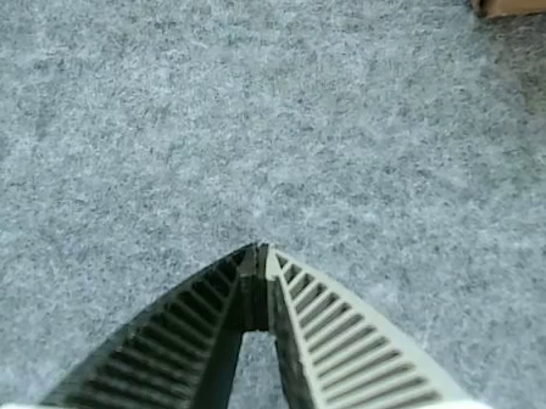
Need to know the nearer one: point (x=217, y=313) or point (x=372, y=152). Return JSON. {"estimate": "point (x=217, y=313)"}
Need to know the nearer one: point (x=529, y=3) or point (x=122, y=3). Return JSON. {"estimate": "point (x=529, y=3)"}
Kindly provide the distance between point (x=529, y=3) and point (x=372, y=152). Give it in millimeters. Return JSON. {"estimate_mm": 54}
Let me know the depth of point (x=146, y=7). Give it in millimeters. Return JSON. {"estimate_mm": 160}
